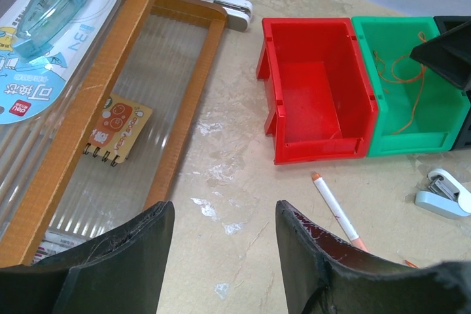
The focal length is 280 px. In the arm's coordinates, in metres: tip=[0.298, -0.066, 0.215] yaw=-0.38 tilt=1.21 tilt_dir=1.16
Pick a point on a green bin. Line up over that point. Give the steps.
Green bin: pixel (387, 35)
Spot straight below the gripper: (213, 242)
Error right in the image: about 0.232 m
Error up in the image: about 0.278 m
Image right, in the arm's axes = (cos(yaw), sin(yaw)) = (cos(-0.38), sin(-0.38)) = (0.929, -0.371)
Image up, in the arm's axes = (-sin(yaw), cos(yaw)) = (0.371, 0.929)
Move = error right * image right + error up * image up = 0.232 * (0.929, -0.371) + 0.278 * (0.371, 0.929) = (0.319, 0.172) m
Goal = tip + move = (0.298, -0.066) + (0.319, 0.172) = (0.617, 0.106) m
Length of the move = sqrt(0.319^2 + 0.172^2) = 0.362 m
Already lined up (within 0.02 m)? 0.362 >= 0.02, so no
